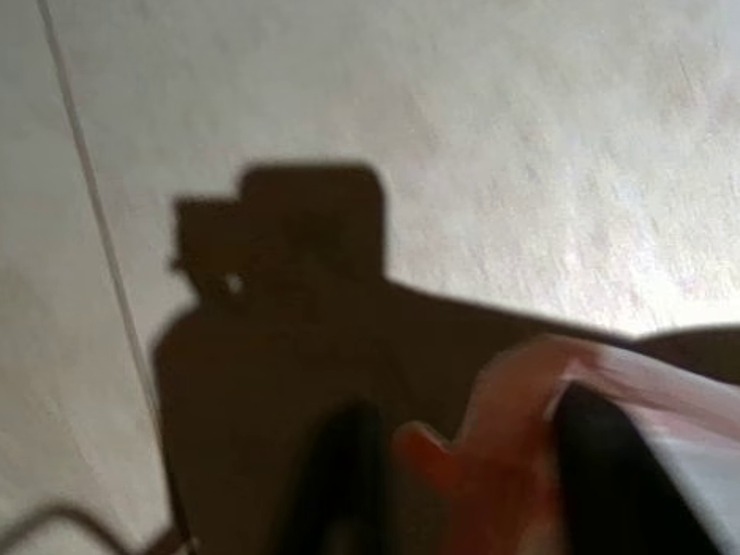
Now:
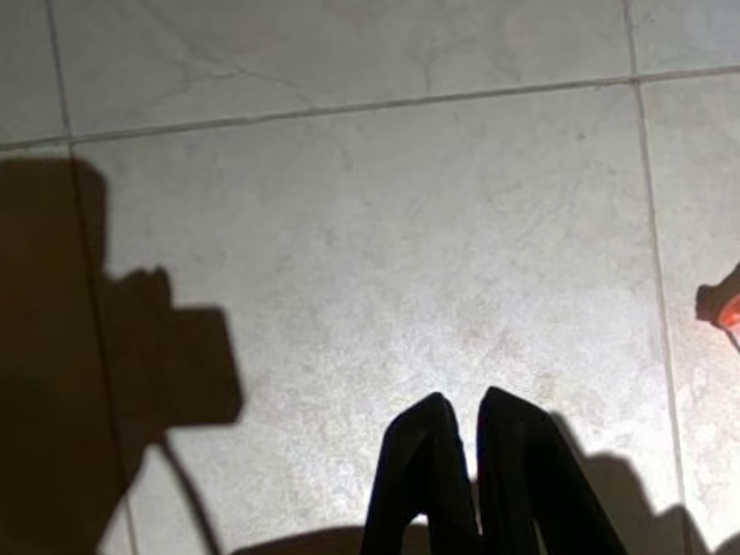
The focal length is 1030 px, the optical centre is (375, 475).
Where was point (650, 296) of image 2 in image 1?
out of view
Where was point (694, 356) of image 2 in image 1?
out of view
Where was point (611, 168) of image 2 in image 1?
out of view
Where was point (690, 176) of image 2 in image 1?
out of view
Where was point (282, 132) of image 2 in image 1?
out of view
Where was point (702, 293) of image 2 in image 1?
out of view
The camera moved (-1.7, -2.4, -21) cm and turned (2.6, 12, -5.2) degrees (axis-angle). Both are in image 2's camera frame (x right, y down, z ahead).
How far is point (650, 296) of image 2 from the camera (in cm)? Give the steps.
Same point in image 1: out of view, so can't triangulate
Depth by eye: about 57.4 cm
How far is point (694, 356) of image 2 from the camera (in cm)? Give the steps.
Same point in image 1: out of view, so can't triangulate
Depth by eye: about 57.9 cm
